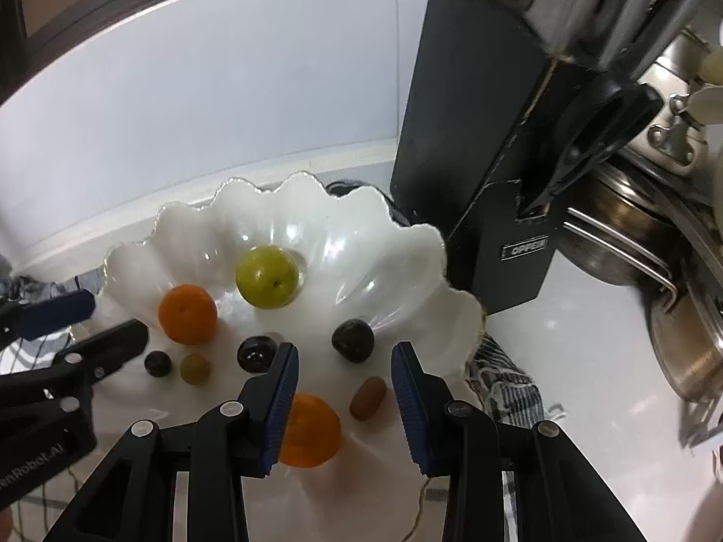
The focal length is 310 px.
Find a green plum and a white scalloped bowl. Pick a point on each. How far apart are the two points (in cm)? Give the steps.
Green plum: at (266, 276), depth ≈ 21.5 cm
White scalloped bowl: at (372, 269), depth ≈ 22.9 cm
Difference in the image plane ≈ 7.6 cm
Depth difference = 22.9 - 21.5 = 1.4 cm
Straight-line distance = sqrt(difference in the image plane^2 + depth difference^2) = sqrt(7.6^2 + 1.4^2) = 7.7 cm
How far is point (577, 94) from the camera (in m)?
0.079
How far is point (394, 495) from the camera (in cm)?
11.5
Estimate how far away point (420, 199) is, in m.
0.234
